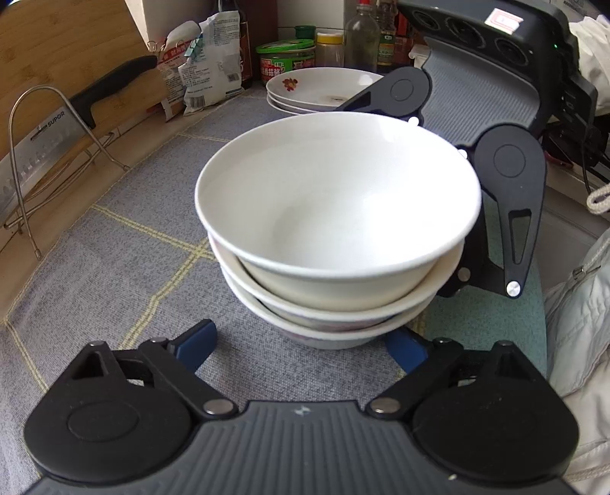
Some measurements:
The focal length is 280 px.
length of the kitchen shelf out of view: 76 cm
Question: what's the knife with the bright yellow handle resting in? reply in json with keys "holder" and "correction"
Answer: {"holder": "a metal wire rack", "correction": "the knife's handle is black, not yellow"}

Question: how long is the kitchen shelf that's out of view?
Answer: 76 cm

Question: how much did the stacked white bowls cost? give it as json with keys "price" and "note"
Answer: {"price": null, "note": "can't tell the price from the photo"}

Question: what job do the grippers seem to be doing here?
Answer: handling or stacking bowls

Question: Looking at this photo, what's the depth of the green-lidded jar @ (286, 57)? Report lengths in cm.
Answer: 38.2 cm

